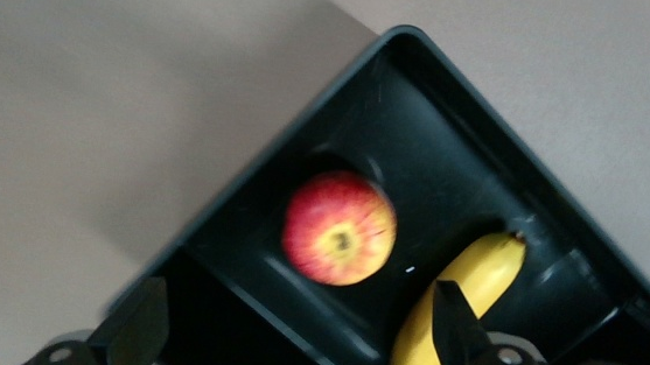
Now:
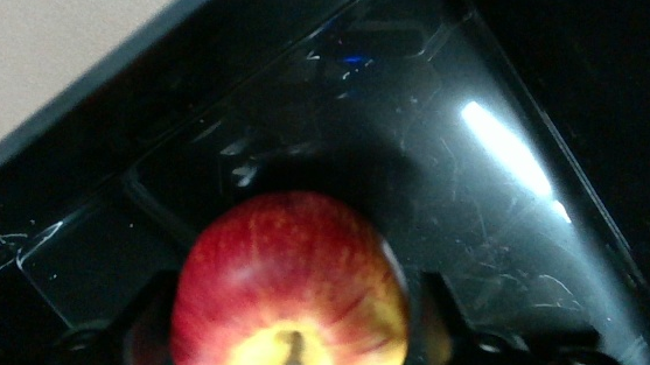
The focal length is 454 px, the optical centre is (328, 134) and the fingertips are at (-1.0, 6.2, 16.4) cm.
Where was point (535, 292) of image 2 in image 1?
[465, 202]
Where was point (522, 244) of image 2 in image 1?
[453, 178]
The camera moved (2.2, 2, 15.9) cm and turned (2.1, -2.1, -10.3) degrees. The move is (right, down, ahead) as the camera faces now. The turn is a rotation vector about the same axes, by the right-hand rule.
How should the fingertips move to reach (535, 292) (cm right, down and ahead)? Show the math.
Same point in image 1: (465, 202)
Lens distortion: small
Corrected for the turn = (465, 202) rotated by (-2.1, 2.1, 10.3) degrees = (468, 245)
Disparity in x = 468 − 535 = -67 px
Pixels from centre = 468 − 328 = 140 px
Depth = (focal length × move right − pixels from centre × move ahead) ÷ disparity = (454 × 2.2 − 140 × 15.9) ÷ (-67) = (998.8 − 2226) ÷ (-67) = -1227.2 ÷ (-67) = 18.3 cm
Right of the camera = (x − centre x) × depth ÷ focal length = (535 − 328) × 18.3 ÷ 454 = 8.3 cm
Down from the camera = (y − centre y) × depth ÷ focal length = (292 − 134) × 18.3 ÷ 454 = 6.4 cm
From the fingertips = (right, down, depth) − fingertips = (8.3, 6.4, 18.3) − (-1.0, 6.2, 16.4) = (9.3, 0.2, 1.9) cm
Between the fingers? no
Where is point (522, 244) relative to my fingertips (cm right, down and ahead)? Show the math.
Same point in image 1: (453, 178)
Lens distortion: small
Corrected for the turn = (453, 178) rotated by (-2.1, 2.1, 10.3) degrees = (460, 219)
Disparity in x = 460 − 522 = -62 px
Pixels from centre = 460 − 328 = 132 px
Depth = (focal length × move right − pixels from centre × move ahead) ÷ disparity = (454 × 2.2 − 132 × 15.9) ÷ (-62) = (998.8 − 2098.8) ÷ (-62) = -1100 ÷ (-62) = 17.7 cm
Right of the camera = (x − centre x) × depth ÷ focal length = (522 − 328) × 17.7 ÷ 454 = 7.6 cm
Down from the camera = (y − centre y) × depth ÷ focal length = (244 − 134) × 17.7 ÷ 454 = 4.3 cm
From the fingertips = (right, down, depth) − fingertips = (7.6, 4.3, 17.7) − (-1.0, 6.2, 16.4) = (8.6, -1.9, 1.3) cm
Between the fingers? no
